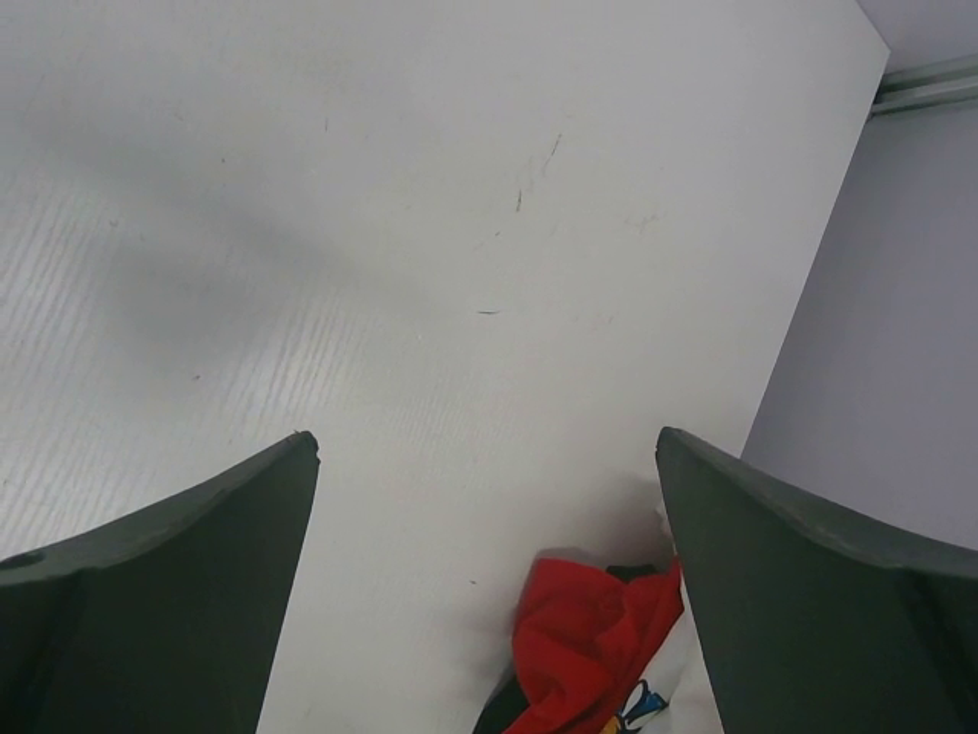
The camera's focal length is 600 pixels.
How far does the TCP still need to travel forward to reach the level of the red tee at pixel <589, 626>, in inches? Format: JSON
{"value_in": 1.5}
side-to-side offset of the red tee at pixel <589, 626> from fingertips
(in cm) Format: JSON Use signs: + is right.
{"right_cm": 6.5}
